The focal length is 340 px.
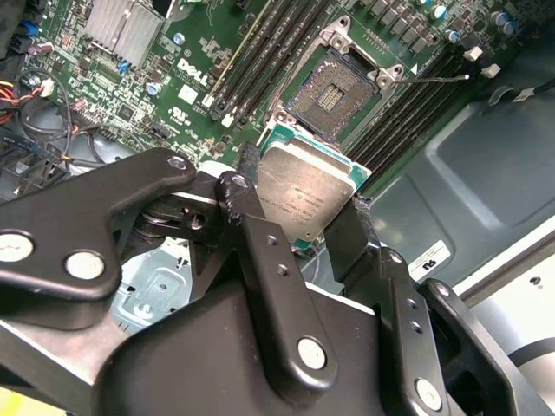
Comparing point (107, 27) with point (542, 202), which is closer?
point (542, 202)

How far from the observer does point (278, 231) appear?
93mm

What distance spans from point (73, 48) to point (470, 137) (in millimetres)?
316

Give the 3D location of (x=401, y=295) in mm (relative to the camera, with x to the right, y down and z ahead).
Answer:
(36, 26, 98)

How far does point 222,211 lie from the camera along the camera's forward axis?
104 mm

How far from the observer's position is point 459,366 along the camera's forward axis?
9.7 cm

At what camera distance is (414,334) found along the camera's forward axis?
0.085m

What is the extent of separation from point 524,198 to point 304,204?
135 mm

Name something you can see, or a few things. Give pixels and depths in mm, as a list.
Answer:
- thin locking lever (438, 78): 265 mm
- cpu (303, 195): 146 mm

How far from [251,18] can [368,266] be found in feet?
0.701

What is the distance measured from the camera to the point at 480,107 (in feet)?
0.882

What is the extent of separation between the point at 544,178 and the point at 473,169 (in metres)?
0.052

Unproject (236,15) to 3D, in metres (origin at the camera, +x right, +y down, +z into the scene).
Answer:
(-0.030, -0.141, 0.251)

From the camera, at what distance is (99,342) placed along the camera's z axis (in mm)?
61

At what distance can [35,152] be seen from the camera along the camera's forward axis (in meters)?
0.263

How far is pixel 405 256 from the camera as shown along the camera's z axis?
0.797ft

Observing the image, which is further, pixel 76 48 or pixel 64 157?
pixel 64 157

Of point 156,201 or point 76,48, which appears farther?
point 76,48
